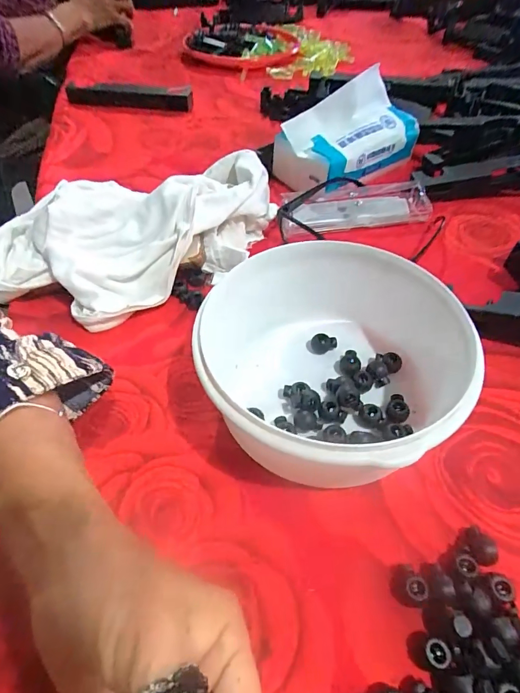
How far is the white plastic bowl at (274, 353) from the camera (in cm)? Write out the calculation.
Opposite edges: (193, 364), (484, 364)
Physical size ~ 19.3 cm
Size in pixels = 484 - 193 = 291 px
Focal length ~ 400 px
Depth = focal length * physical size / size in pixels = 400 * 19.3 / 291 = 26.5 cm
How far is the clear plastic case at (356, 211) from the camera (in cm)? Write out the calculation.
Opposite edges: (281, 225), (431, 202)
Physical size ~ 16.4 cm
Size in pixels = sqrt((431 - 281)**2 + (225 - 202)**2) = 152 px
Depth = focal length * physical size / size in pixels = 400 * 16.4 / 152 = 43.2 cm
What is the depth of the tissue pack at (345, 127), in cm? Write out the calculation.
Opposite edges: (281, 182), (396, 108)
Physical size ~ 16.3 cm
Size in pixels = sqrt((396 - 281)**2 + (182 - 108)**2) = 137 px
Depth = focal length * physical size / size in pixels = 400 * 16.3 / 137 = 47.6 cm
